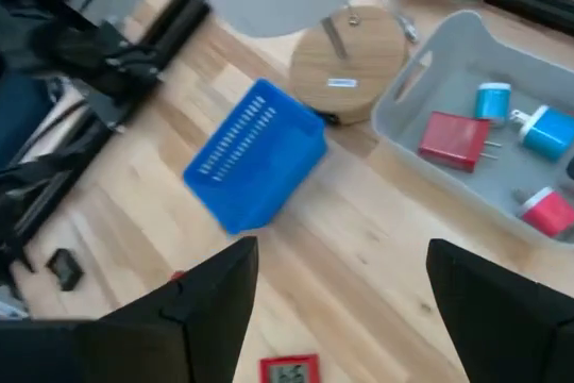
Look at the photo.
In this wrist-cam shot, is the red charger block near (x=454, y=137) on the left or the right side of the fingers?
Answer: Right
how much further does the gripper need to advance to be level with the red charger block near (x=454, y=137)
Answer: About 232 mm
